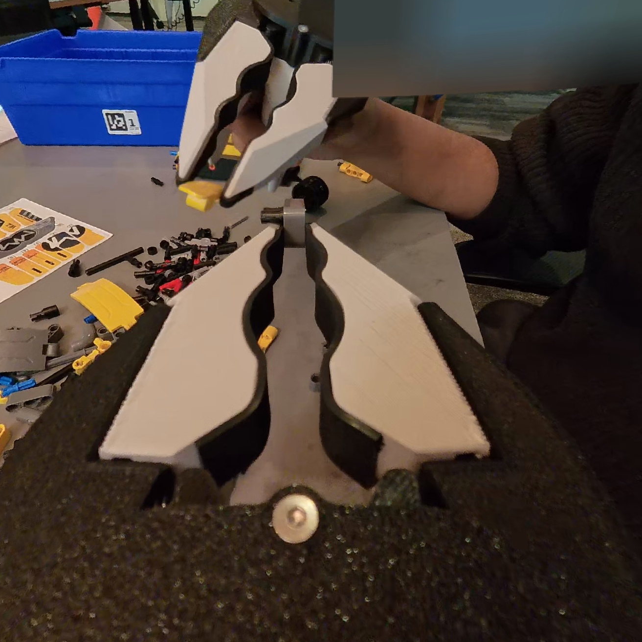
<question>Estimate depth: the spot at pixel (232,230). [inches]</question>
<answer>13.6 in</answer>
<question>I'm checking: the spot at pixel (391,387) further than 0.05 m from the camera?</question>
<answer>yep</answer>
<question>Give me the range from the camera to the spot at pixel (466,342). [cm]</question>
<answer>8.9 cm</answer>
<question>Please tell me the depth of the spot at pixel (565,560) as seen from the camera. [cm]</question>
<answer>5.9 cm</answer>
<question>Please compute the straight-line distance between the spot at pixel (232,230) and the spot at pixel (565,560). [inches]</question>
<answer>13.0 in</answer>
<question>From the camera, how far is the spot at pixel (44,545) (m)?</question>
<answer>0.055 m</answer>
